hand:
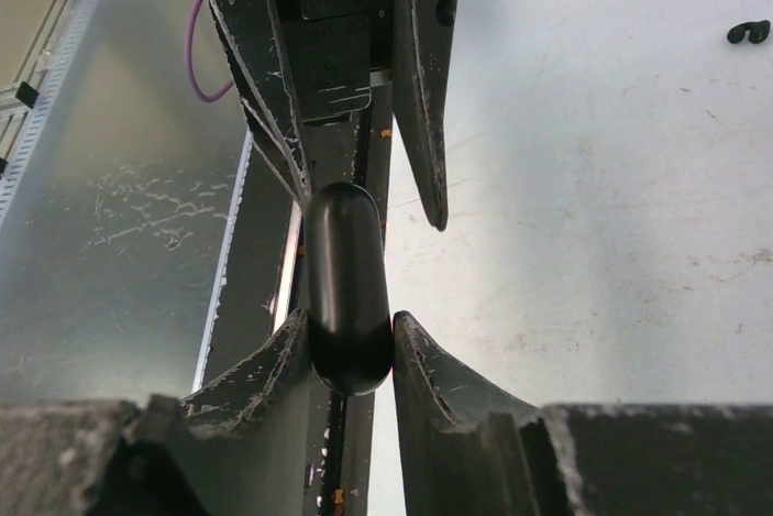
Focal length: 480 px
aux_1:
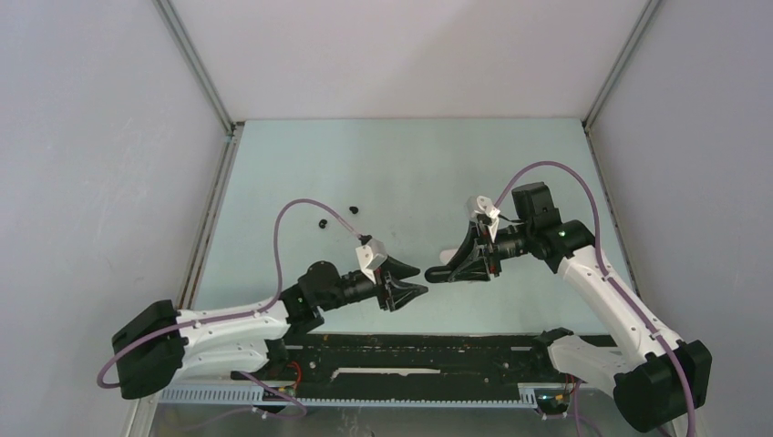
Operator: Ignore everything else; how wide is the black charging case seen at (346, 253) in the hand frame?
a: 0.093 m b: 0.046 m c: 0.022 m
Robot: c
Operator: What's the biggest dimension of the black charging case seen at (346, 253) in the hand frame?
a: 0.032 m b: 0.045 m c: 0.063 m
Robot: c
